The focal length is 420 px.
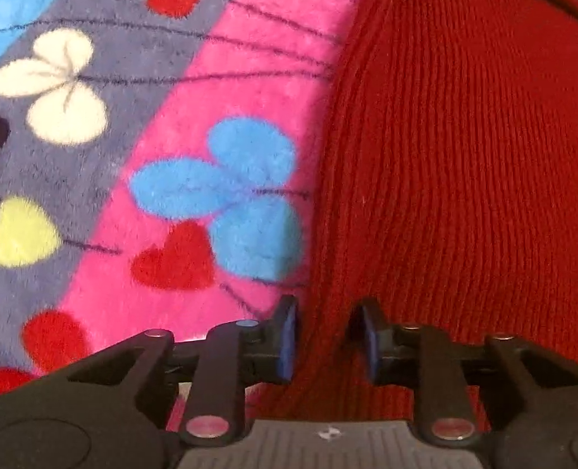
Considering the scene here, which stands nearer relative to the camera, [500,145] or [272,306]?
[272,306]

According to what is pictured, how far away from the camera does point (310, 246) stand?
180mm

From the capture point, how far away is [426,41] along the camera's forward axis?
0.228 meters

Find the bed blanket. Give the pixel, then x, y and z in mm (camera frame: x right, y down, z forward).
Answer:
(65, 83), at (-112, -71, 173)

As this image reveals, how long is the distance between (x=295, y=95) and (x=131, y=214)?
99 mm

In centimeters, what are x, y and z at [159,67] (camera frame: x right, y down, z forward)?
(-6.6, -8.1, 18.7)

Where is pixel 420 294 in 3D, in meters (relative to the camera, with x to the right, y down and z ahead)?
(0.058, 0.027, 0.178)

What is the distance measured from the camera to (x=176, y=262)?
0.549 ft

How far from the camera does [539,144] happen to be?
8.80 inches

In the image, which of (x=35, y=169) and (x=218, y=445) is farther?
(x=35, y=169)

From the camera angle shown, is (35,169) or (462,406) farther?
(35,169)

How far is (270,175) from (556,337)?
0.170 m

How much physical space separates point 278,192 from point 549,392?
0.462 ft

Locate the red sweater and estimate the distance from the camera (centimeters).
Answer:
(512,144), 21.7 centimeters

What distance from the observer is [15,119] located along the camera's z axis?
0.163m

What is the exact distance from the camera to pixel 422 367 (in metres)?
0.080

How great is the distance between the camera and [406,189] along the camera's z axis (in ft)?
0.626

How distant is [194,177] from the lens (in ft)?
0.581

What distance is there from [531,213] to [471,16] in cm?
15.2
